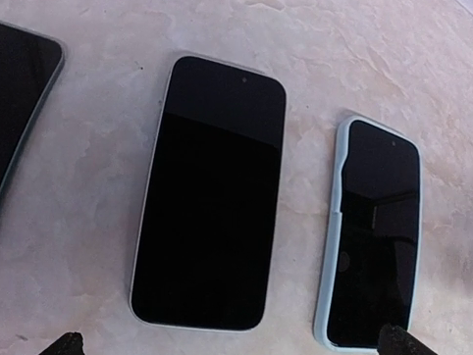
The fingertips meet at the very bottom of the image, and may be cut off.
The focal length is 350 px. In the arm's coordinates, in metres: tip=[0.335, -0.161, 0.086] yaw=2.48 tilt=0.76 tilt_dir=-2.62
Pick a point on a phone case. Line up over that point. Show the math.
Phone case: at (332, 242)
Spot straight below the gripper: (182, 318)
Offset right in the picture ≈ 0.089 m
Offset up in the picture ≈ 0.037 m
Picture right, in the arm's axes = (cos(yaw), sin(yaw)) = (cos(2.48), sin(2.48)) = (-0.789, 0.614)
Picture up, in the arm's axes = (-sin(yaw), cos(yaw)) = (-0.614, -0.789)
Move = offset right × picture right + offset up × picture up = 0.089 × (-0.789, 0.614) + 0.037 × (-0.614, -0.789) = (-0.093, 0.025) m
Goal = tip + move = (0.335, -0.161) + (-0.093, 0.025) = (0.242, -0.136) m
Length of the move = √((-0.093)² + 0.025²) = 0.096 m
Lined up before the move (within 0.02 m)? 0.096 ≥ 0.02, so no
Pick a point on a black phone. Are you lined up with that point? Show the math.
Black phone: at (374, 235)
Spot straight below the gripper: (182, 318)
Offset right in the picture ≈ 0.120 m
Offset up in the picture ≈ 0.041 m
Picture right, in the arm's axes = (cos(yaw), sin(yaw)) = (cos(2.48), sin(2.48)) = (-0.789, 0.614)
Picture up, in the arm's axes = (-sin(yaw), cos(yaw)) = (-0.614, -0.789)
Move = offset right × picture right + offset up × picture up = 0.120 × (-0.789, 0.614) + 0.041 × (-0.614, -0.789) = (-0.120, 0.041) m
Goal = tip + move = (0.335, -0.161) + (-0.120, 0.041) = (0.215, -0.120) m
Length of the move = √((-0.120)² + 0.041²) = 0.127 m
Lined up (within 0.02 m)? 0.127 ≥ 0.02, so no
